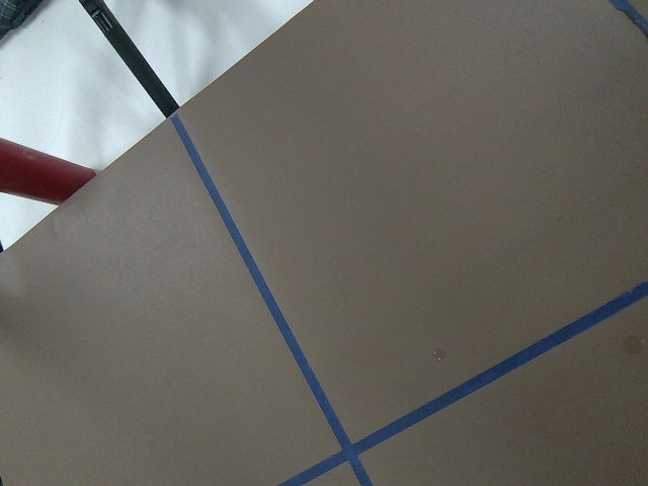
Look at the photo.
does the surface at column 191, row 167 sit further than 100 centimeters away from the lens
no
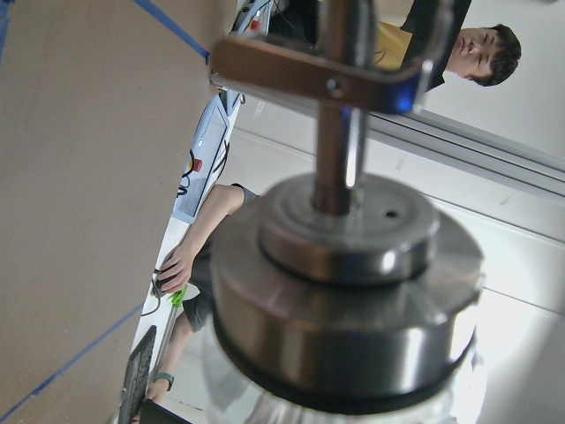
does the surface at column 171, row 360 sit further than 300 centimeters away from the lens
no
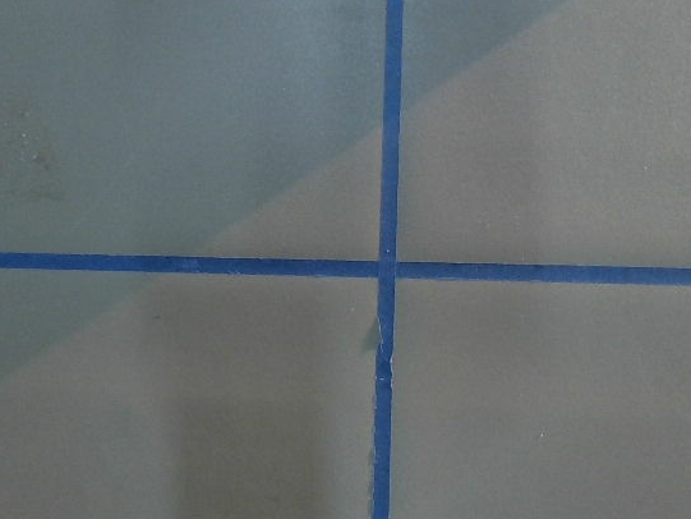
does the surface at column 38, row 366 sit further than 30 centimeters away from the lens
yes
